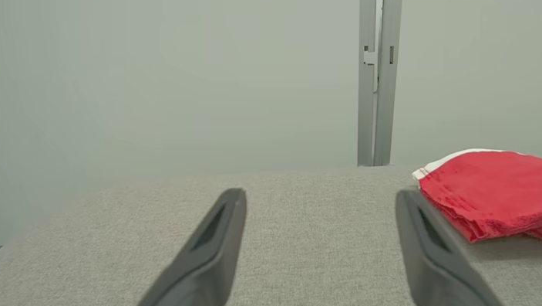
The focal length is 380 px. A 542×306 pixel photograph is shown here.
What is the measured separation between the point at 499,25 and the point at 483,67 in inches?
3.33

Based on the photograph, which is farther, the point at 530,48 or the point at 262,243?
the point at 530,48

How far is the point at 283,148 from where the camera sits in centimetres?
86.5

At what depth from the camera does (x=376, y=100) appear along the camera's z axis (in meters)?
0.81

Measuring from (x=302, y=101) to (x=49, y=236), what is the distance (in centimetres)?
53.8

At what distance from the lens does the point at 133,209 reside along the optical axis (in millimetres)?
476

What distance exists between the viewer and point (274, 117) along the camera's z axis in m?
0.84

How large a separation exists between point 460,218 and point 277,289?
17.8 cm

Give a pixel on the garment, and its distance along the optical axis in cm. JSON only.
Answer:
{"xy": [529, 198], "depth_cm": 31.2}

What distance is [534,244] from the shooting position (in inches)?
12.68

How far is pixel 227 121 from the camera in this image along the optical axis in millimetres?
850

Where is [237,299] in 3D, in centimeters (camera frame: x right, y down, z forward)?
(-2.7, 11.9, 30.3)

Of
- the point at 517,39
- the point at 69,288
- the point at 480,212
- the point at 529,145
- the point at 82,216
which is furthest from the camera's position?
the point at 529,145

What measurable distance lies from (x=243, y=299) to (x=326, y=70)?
0.59 m

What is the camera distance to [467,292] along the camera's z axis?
2.82 inches

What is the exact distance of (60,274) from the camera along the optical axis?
36.6cm

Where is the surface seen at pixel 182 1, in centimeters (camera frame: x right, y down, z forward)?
(-17.0, -29.2, 76.8)

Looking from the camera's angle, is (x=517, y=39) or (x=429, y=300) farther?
(x=517, y=39)
